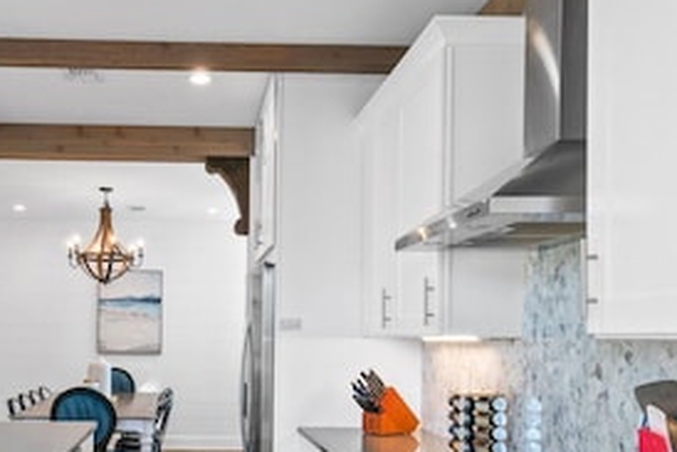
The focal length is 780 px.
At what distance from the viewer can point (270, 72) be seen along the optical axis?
4.13m

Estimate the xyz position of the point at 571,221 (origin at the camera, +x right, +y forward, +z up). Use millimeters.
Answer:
(570, 2102, -1)

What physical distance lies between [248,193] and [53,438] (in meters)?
3.09

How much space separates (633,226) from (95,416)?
427 centimetres

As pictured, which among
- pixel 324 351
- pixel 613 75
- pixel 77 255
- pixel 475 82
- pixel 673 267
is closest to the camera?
pixel 673 267

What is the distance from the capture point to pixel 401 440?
11.1 feet

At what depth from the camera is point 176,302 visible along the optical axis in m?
9.04

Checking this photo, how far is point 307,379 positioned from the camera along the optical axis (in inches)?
156

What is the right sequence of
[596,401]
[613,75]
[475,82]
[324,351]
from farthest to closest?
[324,351]
[475,82]
[596,401]
[613,75]

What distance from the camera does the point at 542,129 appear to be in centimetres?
217

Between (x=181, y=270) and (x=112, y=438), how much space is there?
4011 mm

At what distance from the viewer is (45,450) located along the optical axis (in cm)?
272

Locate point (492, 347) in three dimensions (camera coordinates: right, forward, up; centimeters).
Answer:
(61, 328, -51)

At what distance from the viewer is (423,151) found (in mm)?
3112

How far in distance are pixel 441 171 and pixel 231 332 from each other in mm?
6526

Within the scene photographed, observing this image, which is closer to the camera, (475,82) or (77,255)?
(475,82)

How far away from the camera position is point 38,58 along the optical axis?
383cm

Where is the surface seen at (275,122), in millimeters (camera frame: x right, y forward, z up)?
(-348, 4184, 529)

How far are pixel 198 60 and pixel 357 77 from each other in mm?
830

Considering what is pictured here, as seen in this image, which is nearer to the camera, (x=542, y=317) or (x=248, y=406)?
(x=542, y=317)

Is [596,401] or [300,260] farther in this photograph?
[300,260]

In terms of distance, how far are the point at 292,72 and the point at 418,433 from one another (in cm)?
193

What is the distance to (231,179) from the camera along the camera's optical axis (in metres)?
5.78
